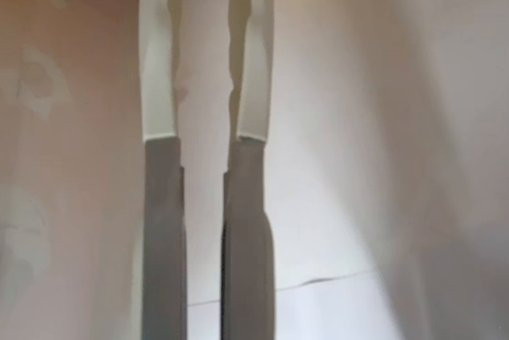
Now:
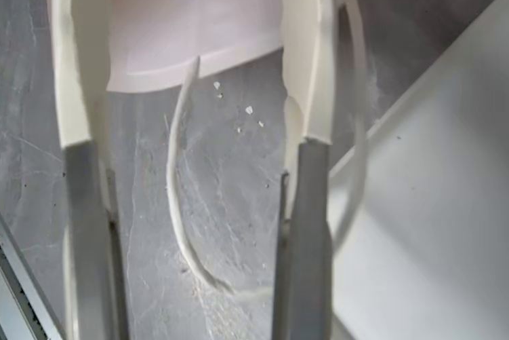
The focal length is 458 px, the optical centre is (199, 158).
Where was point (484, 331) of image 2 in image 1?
out of view
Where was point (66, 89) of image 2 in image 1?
moved
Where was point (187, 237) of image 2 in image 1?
out of view
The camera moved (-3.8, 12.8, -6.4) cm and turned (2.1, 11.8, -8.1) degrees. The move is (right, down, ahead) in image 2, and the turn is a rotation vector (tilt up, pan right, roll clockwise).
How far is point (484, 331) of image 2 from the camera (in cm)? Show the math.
In image 1: out of view, so can't triangulate
Depth: about 19.4 cm
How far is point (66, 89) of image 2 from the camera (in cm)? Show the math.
In image 1: it moved, so can't triangulate
Depth: about 8.9 cm
